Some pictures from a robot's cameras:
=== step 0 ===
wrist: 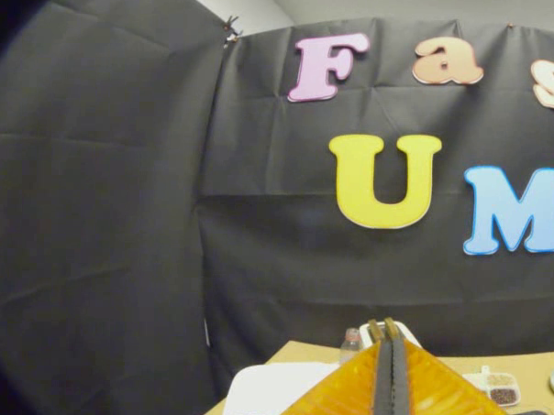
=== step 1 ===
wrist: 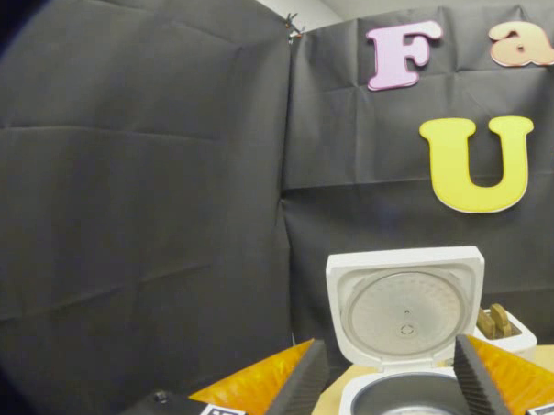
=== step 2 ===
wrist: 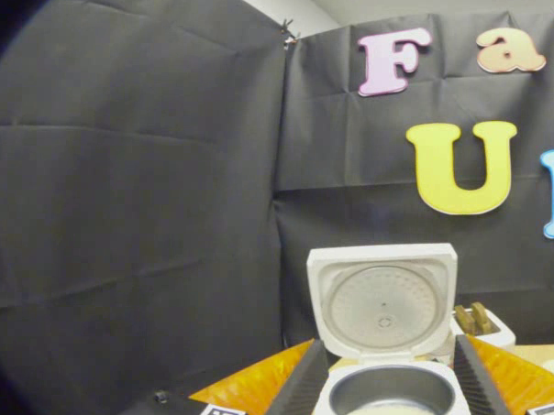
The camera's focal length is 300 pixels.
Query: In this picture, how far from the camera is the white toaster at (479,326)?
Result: roughly 0.508 m
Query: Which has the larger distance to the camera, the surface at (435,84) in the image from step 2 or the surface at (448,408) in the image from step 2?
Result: the surface at (435,84) in the image from step 2
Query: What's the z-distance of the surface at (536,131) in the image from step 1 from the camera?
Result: roughly 0.591 m
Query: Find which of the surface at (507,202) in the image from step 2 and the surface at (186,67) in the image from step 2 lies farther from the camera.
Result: the surface at (186,67) in the image from step 2
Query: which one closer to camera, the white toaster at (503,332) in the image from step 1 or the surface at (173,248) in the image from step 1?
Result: the white toaster at (503,332) in the image from step 1
